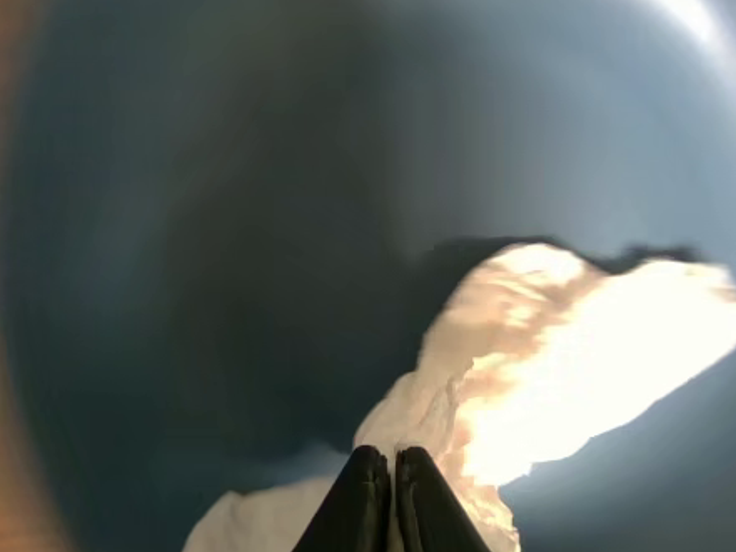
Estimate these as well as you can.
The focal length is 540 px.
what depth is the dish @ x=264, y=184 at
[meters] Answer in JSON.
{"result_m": 0.127}
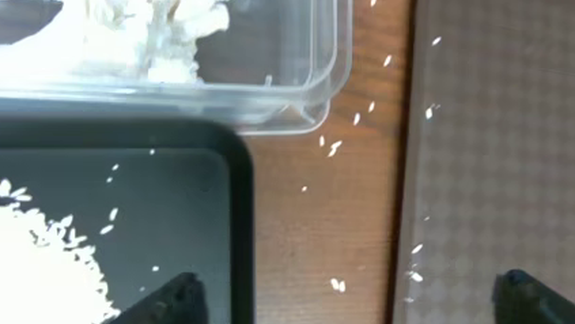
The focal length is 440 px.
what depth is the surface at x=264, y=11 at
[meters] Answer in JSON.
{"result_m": 0.267}
